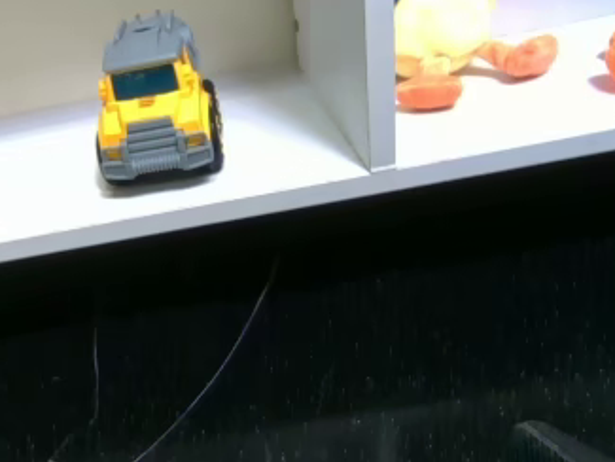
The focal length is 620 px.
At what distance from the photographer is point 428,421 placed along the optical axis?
289mm

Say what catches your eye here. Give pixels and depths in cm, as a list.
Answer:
- yellow duck plush (445,4): 36.2 cm
- yellow toy truck (158,103): 29.4 cm

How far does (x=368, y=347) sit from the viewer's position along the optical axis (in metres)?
0.33

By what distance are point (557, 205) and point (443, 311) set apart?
0.13 metres

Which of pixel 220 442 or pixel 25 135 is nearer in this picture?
pixel 220 442

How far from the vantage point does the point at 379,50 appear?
27.6 centimetres

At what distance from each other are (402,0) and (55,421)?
0.30 meters

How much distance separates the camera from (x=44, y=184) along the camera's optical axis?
0.33 metres

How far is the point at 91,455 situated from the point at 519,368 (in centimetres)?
20.9

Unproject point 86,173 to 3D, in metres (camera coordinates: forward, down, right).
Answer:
(0.335, -0.033, -0.126)

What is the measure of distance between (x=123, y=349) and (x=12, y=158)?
0.14 m

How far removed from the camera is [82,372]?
0.33 metres

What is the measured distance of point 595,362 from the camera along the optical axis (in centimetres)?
31.5

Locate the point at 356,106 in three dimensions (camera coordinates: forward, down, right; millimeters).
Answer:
(308, -59, 21)

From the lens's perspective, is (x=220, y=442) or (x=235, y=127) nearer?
(x=220, y=442)

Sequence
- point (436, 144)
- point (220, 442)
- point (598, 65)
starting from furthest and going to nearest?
1. point (598, 65)
2. point (436, 144)
3. point (220, 442)

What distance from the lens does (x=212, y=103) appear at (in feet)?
1.04

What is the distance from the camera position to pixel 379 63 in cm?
27.9
